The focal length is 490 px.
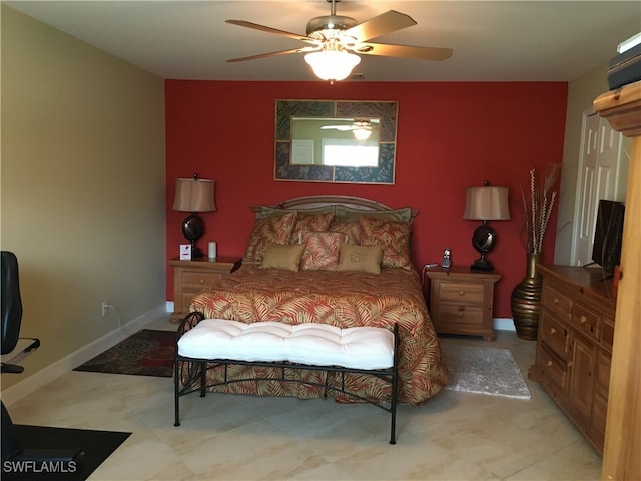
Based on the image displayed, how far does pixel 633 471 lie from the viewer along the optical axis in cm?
75

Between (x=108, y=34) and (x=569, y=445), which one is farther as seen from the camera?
(x=108, y=34)

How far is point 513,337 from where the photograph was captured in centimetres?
471

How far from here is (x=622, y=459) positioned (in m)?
0.78

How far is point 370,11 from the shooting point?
114 inches

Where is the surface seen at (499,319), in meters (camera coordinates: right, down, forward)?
(1.81, 0.80, 4.98)

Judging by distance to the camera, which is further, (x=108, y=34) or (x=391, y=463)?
(x=108, y=34)

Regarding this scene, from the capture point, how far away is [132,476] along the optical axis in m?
2.34

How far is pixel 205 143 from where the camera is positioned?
5156 millimetres

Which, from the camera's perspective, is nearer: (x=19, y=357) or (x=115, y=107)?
(x=19, y=357)

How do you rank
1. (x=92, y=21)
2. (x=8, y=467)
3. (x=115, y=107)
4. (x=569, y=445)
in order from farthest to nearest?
(x=115, y=107) → (x=92, y=21) → (x=569, y=445) → (x=8, y=467)

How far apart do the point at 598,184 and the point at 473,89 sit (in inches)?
59.6

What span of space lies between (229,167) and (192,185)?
0.50 metres

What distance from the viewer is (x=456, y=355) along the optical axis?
4113mm

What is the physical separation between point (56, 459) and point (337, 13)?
112 inches

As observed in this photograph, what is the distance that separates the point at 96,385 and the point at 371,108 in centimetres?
343

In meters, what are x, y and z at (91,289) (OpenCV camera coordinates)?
(-1.83, 0.39, 3.93)

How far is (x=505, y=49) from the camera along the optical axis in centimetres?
361

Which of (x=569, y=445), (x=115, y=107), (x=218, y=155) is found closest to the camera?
(x=569, y=445)

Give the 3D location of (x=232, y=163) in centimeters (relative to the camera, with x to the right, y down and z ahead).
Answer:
(-92, -80, 515)

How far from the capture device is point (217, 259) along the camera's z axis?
501 centimetres

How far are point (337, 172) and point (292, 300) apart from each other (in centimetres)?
209

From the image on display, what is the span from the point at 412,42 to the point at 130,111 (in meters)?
2.55
